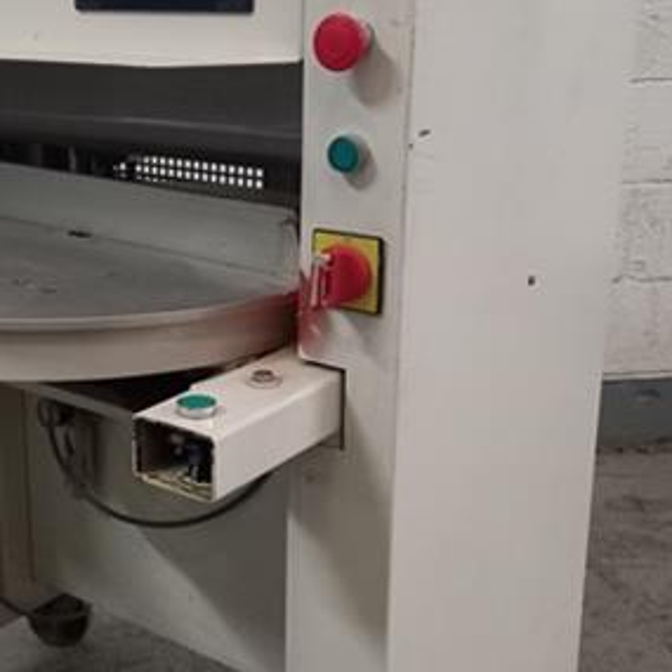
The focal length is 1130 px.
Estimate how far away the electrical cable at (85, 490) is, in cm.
138.5
